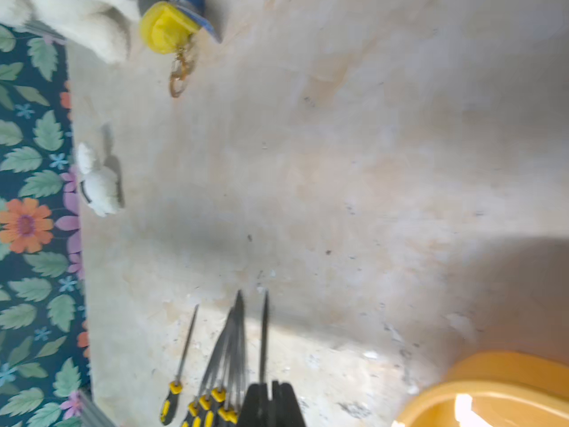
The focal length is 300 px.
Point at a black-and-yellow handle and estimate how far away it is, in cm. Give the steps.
Pixel: (169, 407)
Edge pixels: (163, 425), (178, 382)
Size in pixels = √((178 - 163)² + (425 - 382)²) = 46 px
Actual size ≈ 6.4 cm
Depth = focal length × actual size / size in pixels = 300 × 6.4 / 46 = 41.7 cm
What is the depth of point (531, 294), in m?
0.156
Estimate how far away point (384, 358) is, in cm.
21.0
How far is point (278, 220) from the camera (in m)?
0.264
